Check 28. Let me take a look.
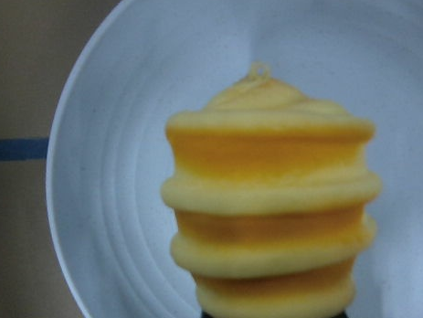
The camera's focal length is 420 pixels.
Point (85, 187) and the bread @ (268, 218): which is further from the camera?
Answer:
point (85, 187)
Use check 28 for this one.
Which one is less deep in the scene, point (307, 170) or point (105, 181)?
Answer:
point (307, 170)
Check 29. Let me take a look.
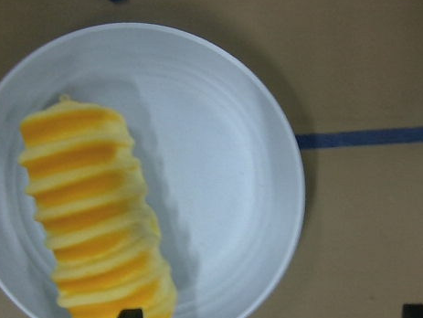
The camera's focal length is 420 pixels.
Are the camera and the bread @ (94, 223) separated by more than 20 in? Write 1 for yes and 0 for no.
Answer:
0
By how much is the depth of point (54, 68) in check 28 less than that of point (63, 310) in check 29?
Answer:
3.3 in
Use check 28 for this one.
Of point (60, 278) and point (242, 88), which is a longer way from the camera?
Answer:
point (60, 278)
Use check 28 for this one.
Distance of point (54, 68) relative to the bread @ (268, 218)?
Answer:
5.2 in
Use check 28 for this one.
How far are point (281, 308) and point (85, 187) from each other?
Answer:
4.0 in
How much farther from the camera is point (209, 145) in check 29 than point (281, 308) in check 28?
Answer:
6.2 in
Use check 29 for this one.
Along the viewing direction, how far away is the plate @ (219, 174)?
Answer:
10.7 in
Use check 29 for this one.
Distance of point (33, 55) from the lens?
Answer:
9.5 in
